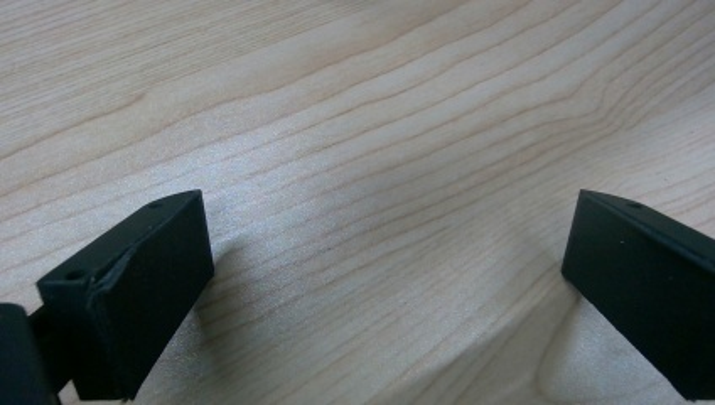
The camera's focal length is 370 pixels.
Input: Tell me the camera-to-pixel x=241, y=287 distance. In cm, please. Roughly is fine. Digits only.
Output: 12
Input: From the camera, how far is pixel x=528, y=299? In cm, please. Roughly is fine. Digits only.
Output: 12
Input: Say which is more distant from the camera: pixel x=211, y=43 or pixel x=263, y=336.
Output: pixel x=211, y=43
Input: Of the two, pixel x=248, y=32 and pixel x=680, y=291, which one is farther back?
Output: pixel x=248, y=32
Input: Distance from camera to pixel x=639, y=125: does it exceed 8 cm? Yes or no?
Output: yes
